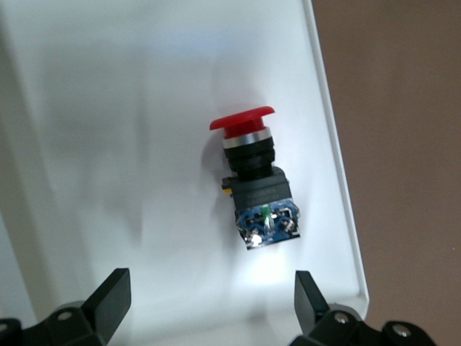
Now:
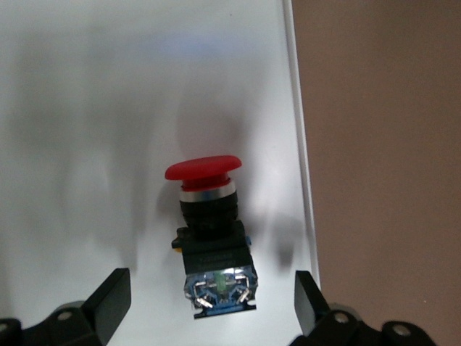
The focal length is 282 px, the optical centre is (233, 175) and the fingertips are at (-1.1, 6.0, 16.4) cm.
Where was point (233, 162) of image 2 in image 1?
[267, 109]
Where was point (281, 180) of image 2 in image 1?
[309, 127]
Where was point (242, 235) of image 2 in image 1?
[282, 173]
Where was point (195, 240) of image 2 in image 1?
[241, 181]
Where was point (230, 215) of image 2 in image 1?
[270, 156]
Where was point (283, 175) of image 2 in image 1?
[311, 122]
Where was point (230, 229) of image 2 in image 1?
[270, 169]
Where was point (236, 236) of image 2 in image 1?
[276, 175]
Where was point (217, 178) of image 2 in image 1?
[255, 123]
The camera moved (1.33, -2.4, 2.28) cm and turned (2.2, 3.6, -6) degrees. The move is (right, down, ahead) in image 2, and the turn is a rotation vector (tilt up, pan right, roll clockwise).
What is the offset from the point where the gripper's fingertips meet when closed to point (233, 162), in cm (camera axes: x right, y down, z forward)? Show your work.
Same point in image 1: (267, 109)
Lens distortion: small
With the camera's turn undone = (267, 109) rotated by (-2.2, -3.6, 6) degrees = (255, 124)
Parallax in y = 124 - 162 = -38 px
Pixels from centre = 124 - 175 = -51 px
Depth = (focal length * move down - pixels from centre * move ahead) / parallax = (282 * (-2.4) - (-51) * 2.28) / (-38) = (-676.8 - (-116.28)) / (-38) = -560.52 / (-38) = 14.8 cm
Right of the camera = (x - centre x) * depth / focal length = (233 - 233) * 14.8 / 282 = 0.0 cm
Down from the camera = (y - centre y) * depth / focal length = (162 - 175) * 14.8 / 282 = -0.7 cm
Offset = (right, down, depth) - fingertips = (0.0, -0.7, 14.8) - (-1.1, 6.0, 16.4) = (1.1, -6.7, -1.6) cm
Between the fingers? no
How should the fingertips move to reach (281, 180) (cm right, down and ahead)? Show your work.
Same point in image 1: (309, 127)
Lens distortion: small
With the camera's turn undone = (309, 127) rotated by (-2.2, -3.6, 6) degrees = (294, 146)
Parallax in y = 146 - 180 = -34 px
Pixels from centre = 146 - 175 = -29 px
Depth = (focal length * move down - pixels from centre * move ahead) / parallax = (282 * (-2.4) - (-29) * 2.28) / (-34) = (-676.8 - (-66.12)) / (-34) = -610.68 / (-34) = 18.0 cm
Right of the camera = (x - centre x) * depth / focal length = (281 - 233) * 18.0 / 282 = 3.1 cm
Down from the camera = (y - centre y) * depth / focal length = (180 - 175) * 18.0 / 282 = 0.3 cm
Offset = (right, down, depth) - fingertips = (3.1, 0.3, 18.0) - (-1.1, 6.0, 16.4) = (4.2, -5.7, 1.6) cm
Between the fingers? no
